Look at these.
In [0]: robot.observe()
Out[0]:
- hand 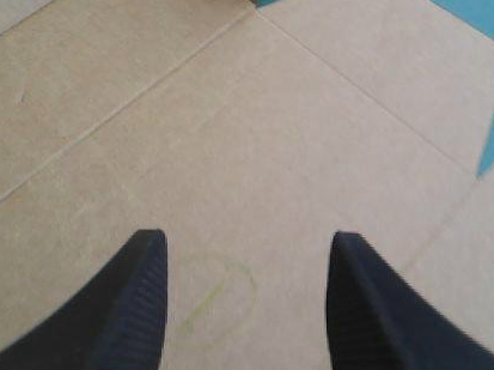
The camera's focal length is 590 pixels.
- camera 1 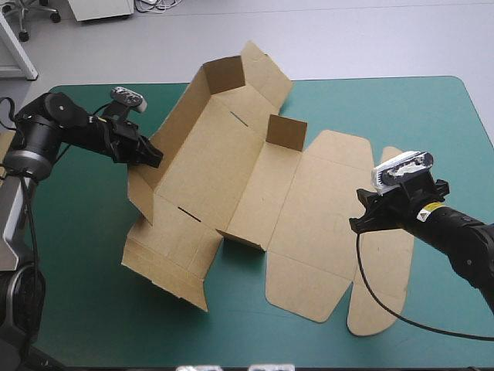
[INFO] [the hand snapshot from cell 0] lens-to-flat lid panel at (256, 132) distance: 36.8 cm
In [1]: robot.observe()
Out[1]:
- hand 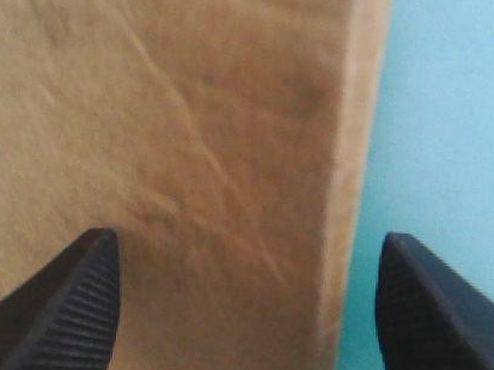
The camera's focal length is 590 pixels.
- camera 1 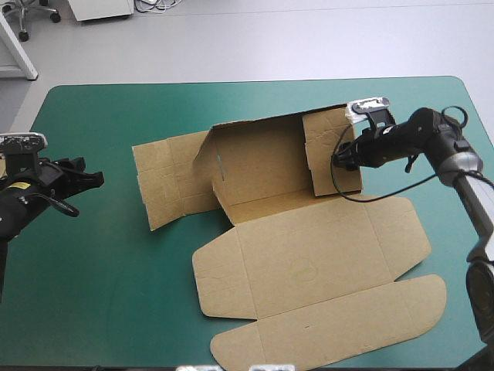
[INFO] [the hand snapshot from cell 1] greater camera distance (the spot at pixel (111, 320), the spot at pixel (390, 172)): The spot at pixel (390, 172)
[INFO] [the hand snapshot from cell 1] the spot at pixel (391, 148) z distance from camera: 23.5 cm
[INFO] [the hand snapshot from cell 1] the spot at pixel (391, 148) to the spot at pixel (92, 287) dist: 15.9 cm
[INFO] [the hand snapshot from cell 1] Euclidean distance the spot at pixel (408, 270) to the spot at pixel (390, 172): 13.5 cm
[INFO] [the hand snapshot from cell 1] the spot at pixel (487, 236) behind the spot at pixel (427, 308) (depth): 12.9 cm
